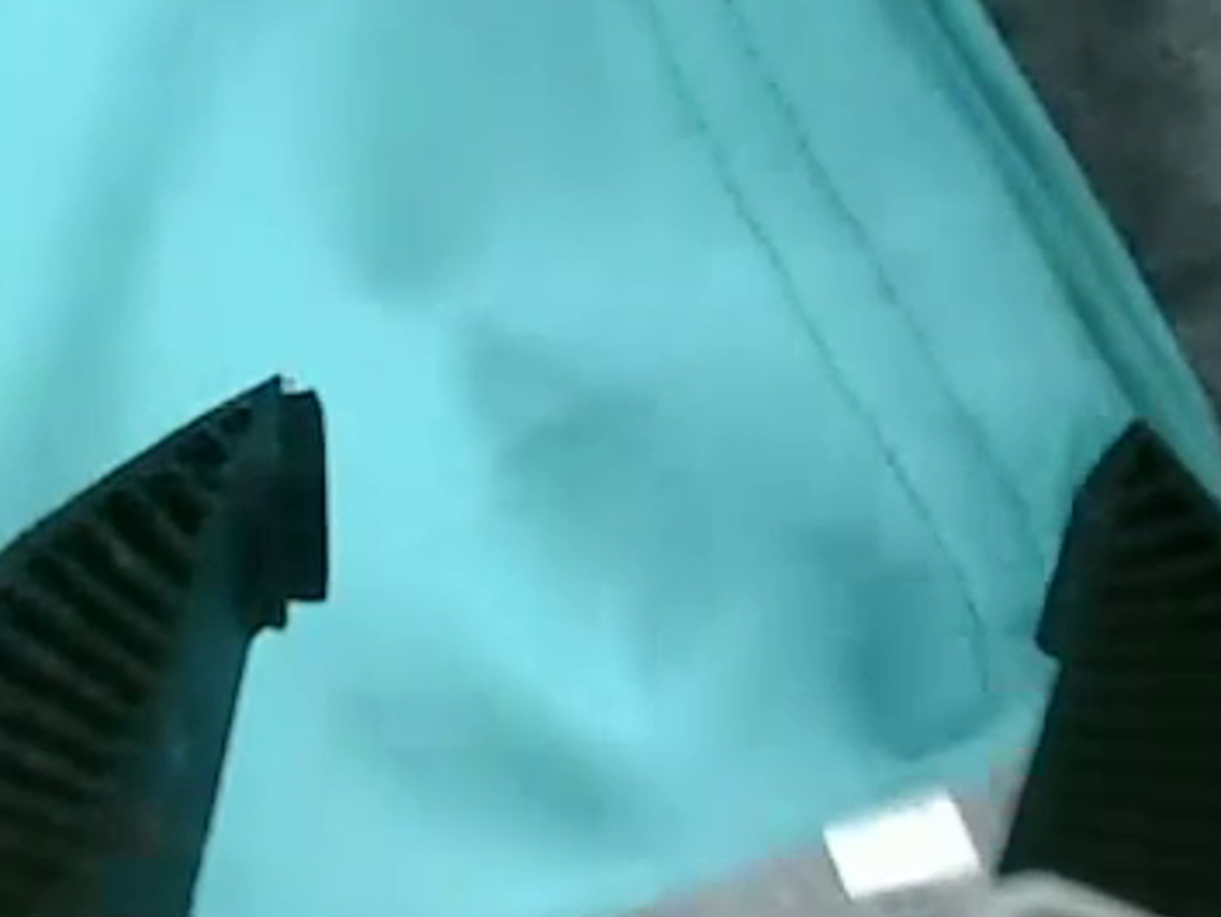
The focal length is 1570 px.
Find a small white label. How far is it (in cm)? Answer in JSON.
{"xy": [901, 846], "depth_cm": 16.9}
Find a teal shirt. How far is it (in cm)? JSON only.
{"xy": [198, 39], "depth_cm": 15.0}
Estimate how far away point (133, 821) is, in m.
0.088
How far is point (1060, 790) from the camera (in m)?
0.088
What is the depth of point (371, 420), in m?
0.159
